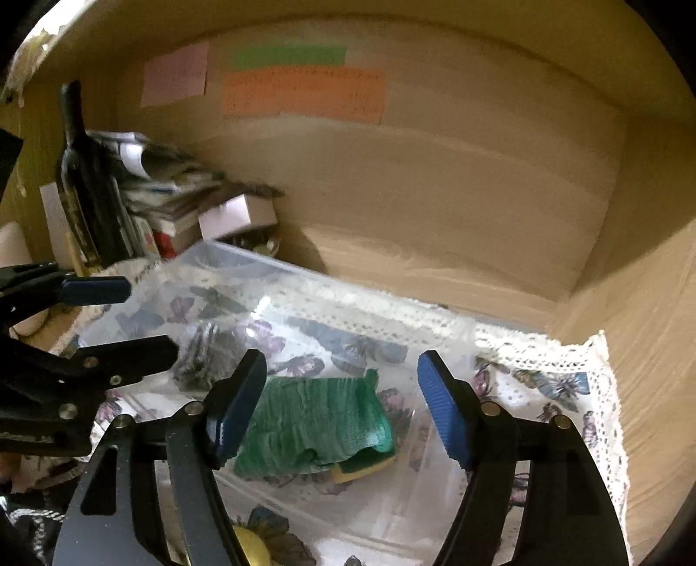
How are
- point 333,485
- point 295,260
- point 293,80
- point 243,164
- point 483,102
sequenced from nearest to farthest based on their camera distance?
point 333,485
point 483,102
point 293,80
point 243,164
point 295,260

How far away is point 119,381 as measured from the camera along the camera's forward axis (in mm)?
77

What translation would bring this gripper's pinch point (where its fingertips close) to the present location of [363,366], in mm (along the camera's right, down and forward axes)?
(19, 33, 103)

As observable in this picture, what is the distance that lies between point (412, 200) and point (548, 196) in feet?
0.566

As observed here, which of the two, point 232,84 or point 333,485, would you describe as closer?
point 333,485

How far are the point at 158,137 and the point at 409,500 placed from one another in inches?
21.16

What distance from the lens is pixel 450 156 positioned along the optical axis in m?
0.249

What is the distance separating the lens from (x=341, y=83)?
22.9 cm

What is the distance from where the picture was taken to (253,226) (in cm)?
28.6

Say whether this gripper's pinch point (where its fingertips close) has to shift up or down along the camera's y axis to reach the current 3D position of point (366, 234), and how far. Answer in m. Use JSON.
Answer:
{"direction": "up", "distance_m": 0.103}

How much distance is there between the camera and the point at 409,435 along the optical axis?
181 mm

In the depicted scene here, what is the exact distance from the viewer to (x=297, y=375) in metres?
0.218

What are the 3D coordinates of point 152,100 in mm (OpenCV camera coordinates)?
(-297, -296, 264)

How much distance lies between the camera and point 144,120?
0.286m

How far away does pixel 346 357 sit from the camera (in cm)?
23.9

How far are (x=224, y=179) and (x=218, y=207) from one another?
82mm

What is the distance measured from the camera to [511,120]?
0.665 feet

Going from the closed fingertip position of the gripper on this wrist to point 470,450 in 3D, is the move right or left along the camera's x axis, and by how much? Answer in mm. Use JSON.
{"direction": "right", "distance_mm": 35}

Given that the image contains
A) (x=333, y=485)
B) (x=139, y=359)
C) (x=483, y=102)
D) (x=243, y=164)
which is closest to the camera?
(x=139, y=359)

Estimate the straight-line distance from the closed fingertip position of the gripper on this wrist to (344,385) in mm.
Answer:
27

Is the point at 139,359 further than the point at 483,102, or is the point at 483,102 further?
the point at 483,102

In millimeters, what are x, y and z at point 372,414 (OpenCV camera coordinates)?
(16, 64, 126)

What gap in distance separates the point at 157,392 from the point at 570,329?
1.589 feet

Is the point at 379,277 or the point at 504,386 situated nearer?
the point at 504,386

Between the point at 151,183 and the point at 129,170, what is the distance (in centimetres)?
3.6

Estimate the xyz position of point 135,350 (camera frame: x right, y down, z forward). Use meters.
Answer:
(-0.090, 0.027, 0.090)

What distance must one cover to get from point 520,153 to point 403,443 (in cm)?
30.9
